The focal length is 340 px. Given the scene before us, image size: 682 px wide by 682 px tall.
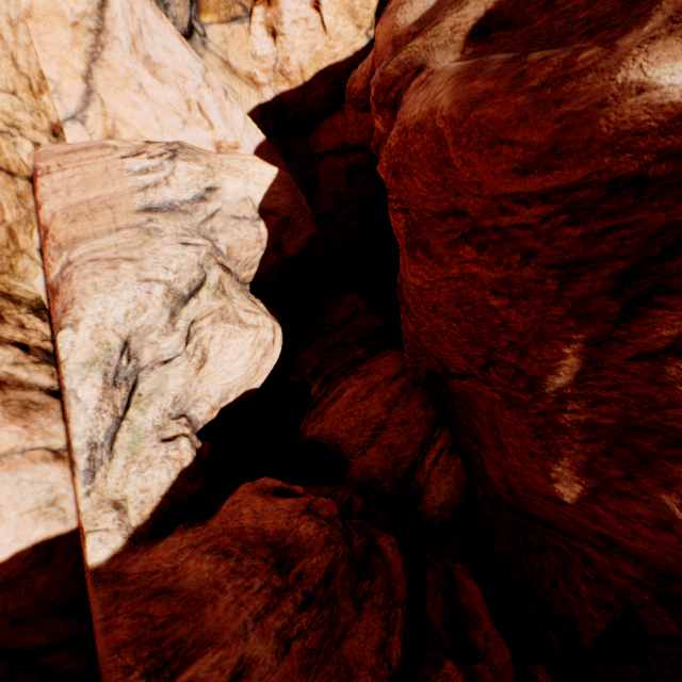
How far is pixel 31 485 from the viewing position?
227 inches

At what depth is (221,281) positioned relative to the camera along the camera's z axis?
28.9 feet

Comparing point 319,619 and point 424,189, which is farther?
point 424,189

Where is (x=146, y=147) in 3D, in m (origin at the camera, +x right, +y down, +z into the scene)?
(-5.06, -5.03, 8.88)

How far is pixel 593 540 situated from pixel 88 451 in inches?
360

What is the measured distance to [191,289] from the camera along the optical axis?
763cm

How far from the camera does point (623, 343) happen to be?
15.1 feet

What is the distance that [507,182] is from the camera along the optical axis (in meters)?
5.04

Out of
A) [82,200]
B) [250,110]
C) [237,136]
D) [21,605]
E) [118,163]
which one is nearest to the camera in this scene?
[21,605]

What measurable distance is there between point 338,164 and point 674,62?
21.3 meters

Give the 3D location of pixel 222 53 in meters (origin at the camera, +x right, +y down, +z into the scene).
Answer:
(-6.58, -15.90, 18.88)

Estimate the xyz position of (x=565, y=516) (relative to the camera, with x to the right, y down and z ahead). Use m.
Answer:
(4.29, 3.35, 6.52)

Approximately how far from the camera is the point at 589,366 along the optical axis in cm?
504

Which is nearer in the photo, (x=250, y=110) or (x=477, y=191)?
(x=477, y=191)

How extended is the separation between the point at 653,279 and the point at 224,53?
77.2 ft

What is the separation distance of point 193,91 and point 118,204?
7.09 meters

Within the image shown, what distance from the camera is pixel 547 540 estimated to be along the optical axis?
299 inches

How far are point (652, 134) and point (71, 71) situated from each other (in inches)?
520

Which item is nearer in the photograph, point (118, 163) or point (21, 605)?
point (21, 605)

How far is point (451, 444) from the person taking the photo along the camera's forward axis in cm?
1137

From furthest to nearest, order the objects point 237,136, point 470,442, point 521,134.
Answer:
1. point 237,136
2. point 470,442
3. point 521,134

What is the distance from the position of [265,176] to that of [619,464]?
10307 mm

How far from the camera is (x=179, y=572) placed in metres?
5.15
